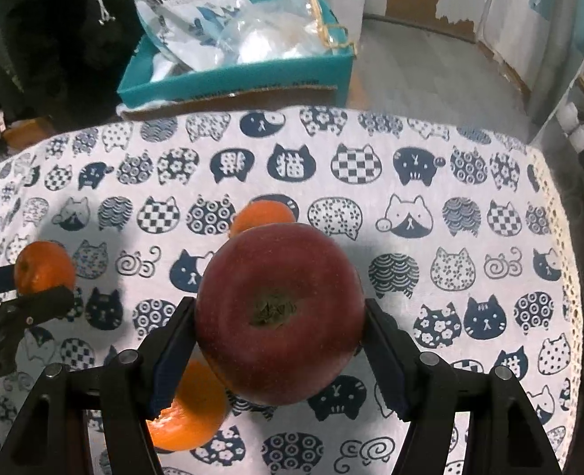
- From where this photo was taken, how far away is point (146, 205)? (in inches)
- Its depth is about 8.6 in.
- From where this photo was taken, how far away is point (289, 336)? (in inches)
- Its depth is about 3.1 in.
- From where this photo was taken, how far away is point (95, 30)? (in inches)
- Its depth is about 12.7 in.
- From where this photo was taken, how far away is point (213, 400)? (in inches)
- Its depth is about 5.3 in.
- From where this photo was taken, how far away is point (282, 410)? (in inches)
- Its depth is about 6.4 in.
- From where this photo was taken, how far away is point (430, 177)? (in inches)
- Its depth is about 8.3 in.
